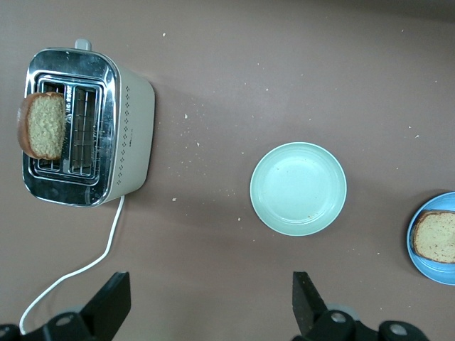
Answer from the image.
end-effector offset to the bread slice near x=41, y=110 = 0.27m to the left, 0.13m up, 0.26m forward.
Image vertical correction to aim the gripper at the toaster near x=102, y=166 = Up.
the toaster forward separation from the jaw tips along the gripper's axis = 0.27m.
fingertip-to-toaster lateral offset = 0.19m to the left.
